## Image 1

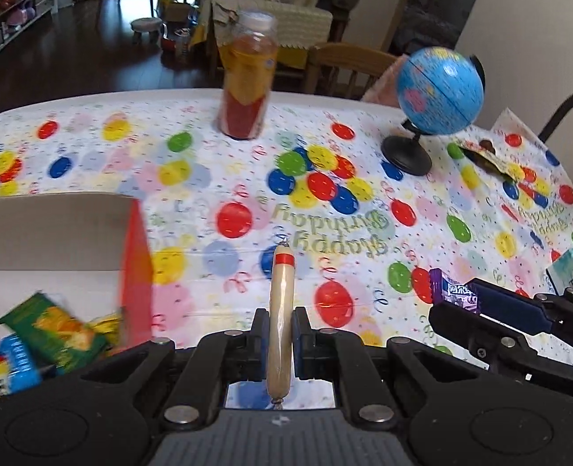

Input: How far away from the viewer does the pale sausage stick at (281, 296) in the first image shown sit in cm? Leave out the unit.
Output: 15.6
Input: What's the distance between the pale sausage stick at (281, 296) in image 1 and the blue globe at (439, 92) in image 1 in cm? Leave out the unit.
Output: 38.1
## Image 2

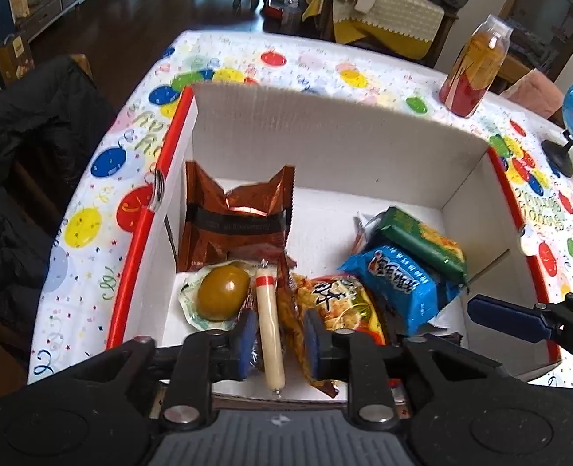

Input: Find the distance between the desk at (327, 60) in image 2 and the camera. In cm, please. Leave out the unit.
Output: 49.0
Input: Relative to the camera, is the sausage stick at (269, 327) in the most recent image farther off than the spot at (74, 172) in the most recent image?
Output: No.
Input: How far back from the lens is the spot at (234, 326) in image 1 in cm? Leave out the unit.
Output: 30.0
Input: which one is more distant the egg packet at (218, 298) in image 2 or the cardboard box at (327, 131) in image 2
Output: cardboard box
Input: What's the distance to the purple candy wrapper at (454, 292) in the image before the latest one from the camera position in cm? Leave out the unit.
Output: 16.7
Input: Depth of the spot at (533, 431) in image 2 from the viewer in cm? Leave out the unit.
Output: 4.3
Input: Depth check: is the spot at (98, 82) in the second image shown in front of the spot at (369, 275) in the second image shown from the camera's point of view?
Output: No.
